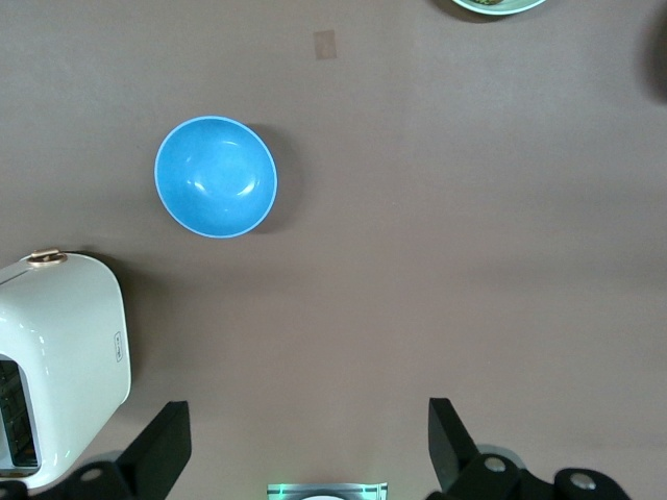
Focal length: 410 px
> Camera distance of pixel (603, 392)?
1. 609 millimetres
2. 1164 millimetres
1. 609 millimetres
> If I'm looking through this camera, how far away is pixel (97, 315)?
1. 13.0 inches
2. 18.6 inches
2. 18.6 inches
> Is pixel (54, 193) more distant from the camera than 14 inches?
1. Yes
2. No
1. Yes
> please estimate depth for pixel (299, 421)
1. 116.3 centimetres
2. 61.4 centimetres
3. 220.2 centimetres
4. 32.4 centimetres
2. 61.4 centimetres
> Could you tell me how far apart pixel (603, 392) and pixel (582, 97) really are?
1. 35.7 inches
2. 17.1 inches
2. 17.1 inches
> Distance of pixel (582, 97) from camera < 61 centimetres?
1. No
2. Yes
2. Yes
